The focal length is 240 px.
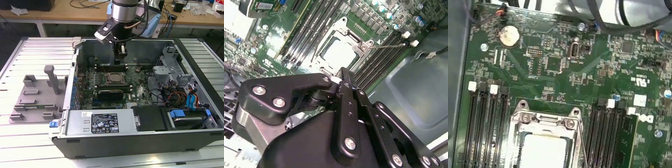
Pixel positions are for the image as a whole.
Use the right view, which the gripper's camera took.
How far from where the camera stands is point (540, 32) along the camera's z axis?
0.246m

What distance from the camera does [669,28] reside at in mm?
278

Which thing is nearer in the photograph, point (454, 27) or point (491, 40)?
point (454, 27)

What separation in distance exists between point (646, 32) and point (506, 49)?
0.149 metres

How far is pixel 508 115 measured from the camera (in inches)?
9.48

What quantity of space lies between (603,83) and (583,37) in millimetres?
52

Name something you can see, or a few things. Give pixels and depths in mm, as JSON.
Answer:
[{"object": "metal-framed socket", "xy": [544, 121], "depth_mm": 241}, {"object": "socketed cpu", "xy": [541, 154], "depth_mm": 238}]

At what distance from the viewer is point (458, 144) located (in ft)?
0.764

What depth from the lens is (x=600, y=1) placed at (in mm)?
269

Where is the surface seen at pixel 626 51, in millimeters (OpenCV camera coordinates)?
(70, -35, 259)

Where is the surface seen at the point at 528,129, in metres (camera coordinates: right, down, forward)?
(-0.033, 0.047, 0.237)

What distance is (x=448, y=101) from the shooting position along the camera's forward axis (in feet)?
0.664

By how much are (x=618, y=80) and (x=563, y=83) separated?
6.0 centimetres

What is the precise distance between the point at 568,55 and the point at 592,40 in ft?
0.100

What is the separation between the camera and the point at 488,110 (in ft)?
0.772

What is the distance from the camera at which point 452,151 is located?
0.757ft

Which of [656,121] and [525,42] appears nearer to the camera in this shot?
[525,42]
